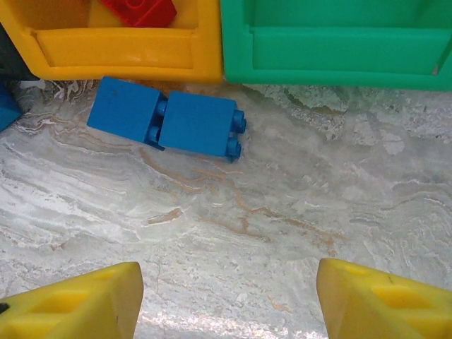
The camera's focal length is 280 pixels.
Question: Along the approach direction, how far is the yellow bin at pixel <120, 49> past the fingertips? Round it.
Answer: 4 inches in the pointing direction.

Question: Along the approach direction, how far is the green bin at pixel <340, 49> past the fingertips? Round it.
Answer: 3 inches in the pointing direction.

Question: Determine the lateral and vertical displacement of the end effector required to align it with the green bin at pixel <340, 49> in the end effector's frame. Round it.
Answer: Shift 2 inches right and 3 inches up.

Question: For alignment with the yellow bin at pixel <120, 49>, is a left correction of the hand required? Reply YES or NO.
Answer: YES

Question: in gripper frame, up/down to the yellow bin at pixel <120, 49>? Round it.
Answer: Approximately 3 inches up.

